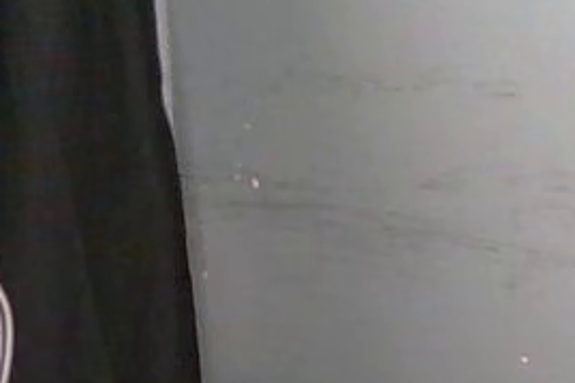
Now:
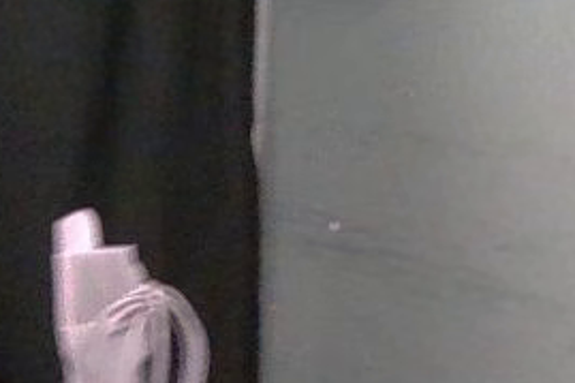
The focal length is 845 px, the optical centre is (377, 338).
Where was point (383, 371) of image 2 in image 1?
[321, 330]
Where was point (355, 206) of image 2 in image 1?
[274, 159]
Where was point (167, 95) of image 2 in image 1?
[61, 59]
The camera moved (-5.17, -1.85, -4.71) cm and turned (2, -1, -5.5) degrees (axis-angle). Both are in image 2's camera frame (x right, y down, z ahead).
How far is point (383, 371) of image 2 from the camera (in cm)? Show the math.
In image 1: (321, 330)
Lens distortion: small
Corrected for the turn = (321, 330) rotated by (-2, 1, 5.5) degrees = (335, 355)
Disparity in x = 335 − 383 = -48 px
Pixels from centre = 335 − 377 = -42 px
Depth = (focal length × move right − pixels from centre × move ahead) ÷ disparity = (845 × (-5.17) − (-42) × (-4.71)) ÷ (-48) = (-4368.65 − 197.82) ÷ (-48) = -4566.47 ÷ (-48) = 95.1 cm
